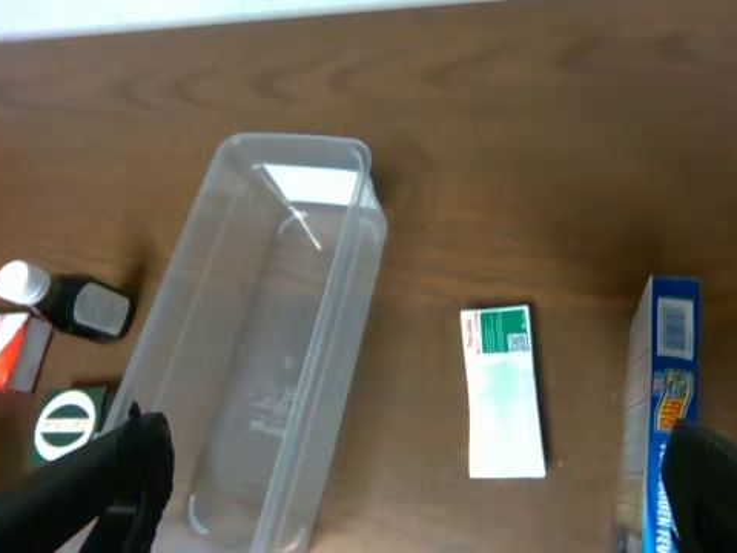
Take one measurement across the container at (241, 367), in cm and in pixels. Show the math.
Real size: about 15.3 cm
Edge pixels: (148, 319), (352, 369)
Apparent size = sqrt((352 - 148)^2 + (369 - 319)^2) = 210 px
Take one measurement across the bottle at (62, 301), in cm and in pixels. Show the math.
Real size: about 4.6 cm
Edge pixels: (55, 328), (71, 275)
Apparent size = sqrt((71 - 55)^2 + (328 - 275)^2) = 55 px
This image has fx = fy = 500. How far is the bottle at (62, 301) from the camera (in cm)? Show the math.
Distance from the camera = focal length * real size / apparent size = 500 * 4.6 / 55 = 41.8 cm
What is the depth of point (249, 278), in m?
0.453
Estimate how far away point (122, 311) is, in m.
0.457
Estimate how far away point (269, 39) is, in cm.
58.1
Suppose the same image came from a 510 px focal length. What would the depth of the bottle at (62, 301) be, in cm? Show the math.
Distance from the camera = focal length * real size / apparent size = 510 * 4.6 / 55 = 42.7 cm
